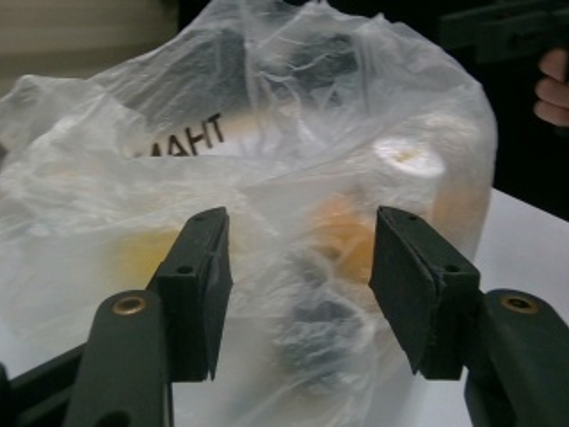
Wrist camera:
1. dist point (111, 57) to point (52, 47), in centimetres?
22.8 cm
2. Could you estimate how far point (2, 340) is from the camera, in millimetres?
222 mm
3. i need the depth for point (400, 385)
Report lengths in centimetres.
26.4 cm
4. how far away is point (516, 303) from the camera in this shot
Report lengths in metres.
0.069 m
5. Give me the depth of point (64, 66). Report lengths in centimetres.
133.4 cm
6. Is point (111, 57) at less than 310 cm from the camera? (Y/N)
Y
